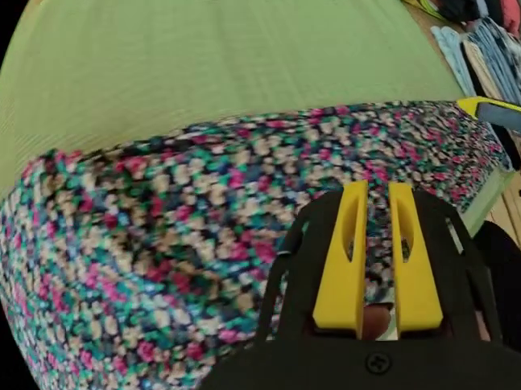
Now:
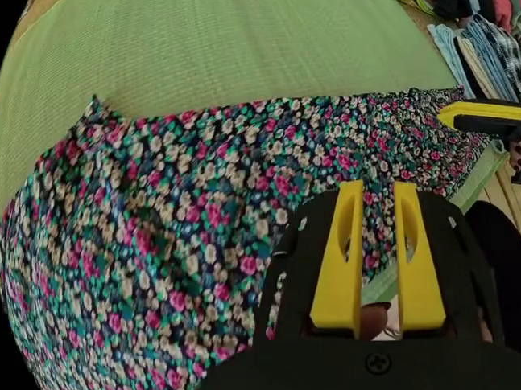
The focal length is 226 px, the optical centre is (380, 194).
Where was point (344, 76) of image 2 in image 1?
[332, 84]
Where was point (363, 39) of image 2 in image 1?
[358, 41]
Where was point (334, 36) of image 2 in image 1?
[323, 37]
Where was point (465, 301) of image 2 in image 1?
on the gripper
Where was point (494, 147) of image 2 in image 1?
[502, 167]
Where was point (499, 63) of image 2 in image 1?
[509, 72]
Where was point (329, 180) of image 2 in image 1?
hidden
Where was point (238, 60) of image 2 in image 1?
[206, 67]
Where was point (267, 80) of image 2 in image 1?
[237, 90]
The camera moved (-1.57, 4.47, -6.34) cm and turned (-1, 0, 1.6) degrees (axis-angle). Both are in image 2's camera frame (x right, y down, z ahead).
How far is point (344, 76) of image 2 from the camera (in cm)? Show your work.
Same point in image 1: (332, 84)
Lens distortion: too large to triangulate
Estimated depth ≈ 40.7 cm
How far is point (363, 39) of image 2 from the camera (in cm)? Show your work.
Same point in image 1: (358, 41)
Lens distortion: too large to triangulate
Estimated depth ≈ 47.2 cm
